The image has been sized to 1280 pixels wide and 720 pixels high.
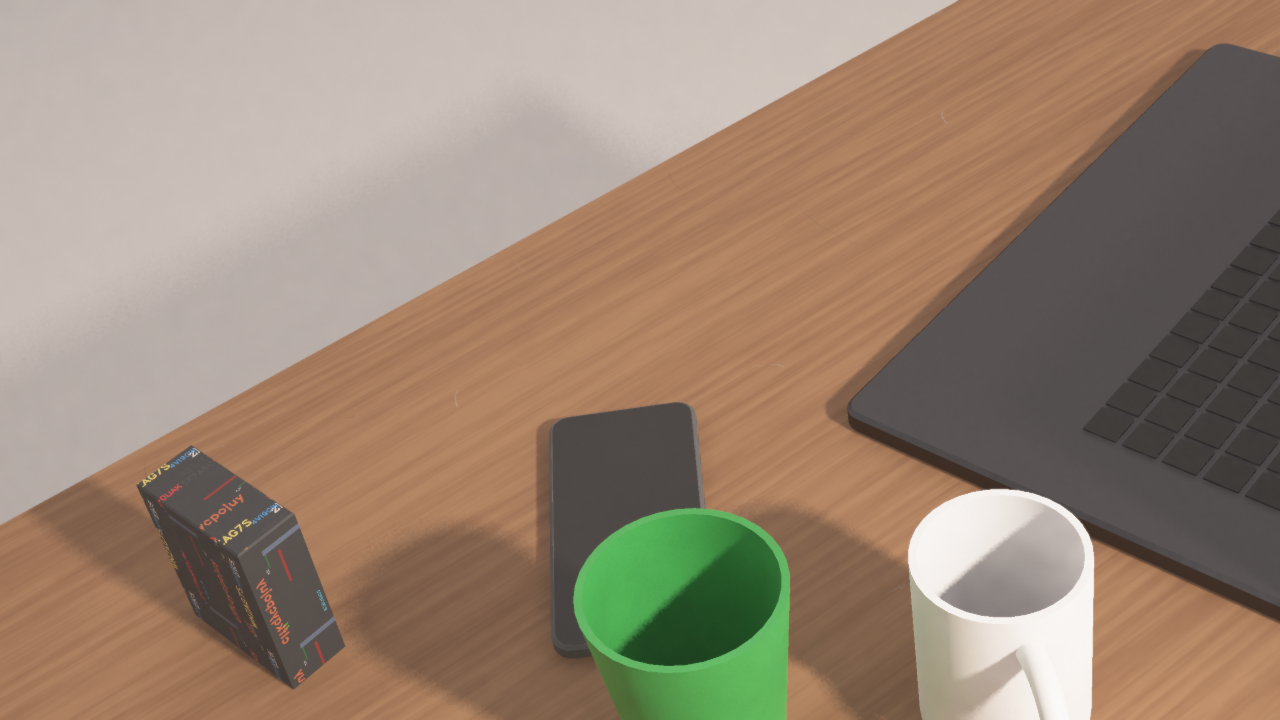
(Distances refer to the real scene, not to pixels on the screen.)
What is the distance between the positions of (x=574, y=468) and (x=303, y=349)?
1.19 m

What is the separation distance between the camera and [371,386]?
0.93 m

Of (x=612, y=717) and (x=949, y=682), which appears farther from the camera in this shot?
(x=612, y=717)

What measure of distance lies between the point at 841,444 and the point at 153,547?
0.32 metres

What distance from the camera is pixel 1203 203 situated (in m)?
0.92

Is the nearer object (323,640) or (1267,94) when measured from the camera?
(323,640)

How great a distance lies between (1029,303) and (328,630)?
36.0cm

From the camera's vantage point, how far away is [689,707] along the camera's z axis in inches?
25.30

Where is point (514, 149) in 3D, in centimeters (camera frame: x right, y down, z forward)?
(-15.0, -25.2, 221.9)

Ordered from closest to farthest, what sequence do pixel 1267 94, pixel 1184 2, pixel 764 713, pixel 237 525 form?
pixel 764 713
pixel 237 525
pixel 1267 94
pixel 1184 2

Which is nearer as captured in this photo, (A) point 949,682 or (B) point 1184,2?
(A) point 949,682

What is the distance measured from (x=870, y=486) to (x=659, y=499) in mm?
94

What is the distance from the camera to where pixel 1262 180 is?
92.5 centimetres

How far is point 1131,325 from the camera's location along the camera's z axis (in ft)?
2.82

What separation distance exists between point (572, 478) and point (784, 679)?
19.9 centimetres

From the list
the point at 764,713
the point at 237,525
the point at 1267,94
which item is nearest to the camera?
the point at 764,713

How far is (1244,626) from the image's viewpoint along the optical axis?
73.3cm

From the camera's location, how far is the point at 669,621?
2.328 ft

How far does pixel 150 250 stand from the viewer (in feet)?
7.12

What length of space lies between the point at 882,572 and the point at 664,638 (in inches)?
4.64

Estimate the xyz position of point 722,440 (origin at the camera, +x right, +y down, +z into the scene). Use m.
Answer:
(0.038, 0.037, 0.858)

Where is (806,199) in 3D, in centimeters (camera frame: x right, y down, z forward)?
(8.9, -8.6, 98.9)

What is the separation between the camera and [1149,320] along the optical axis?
85.9cm
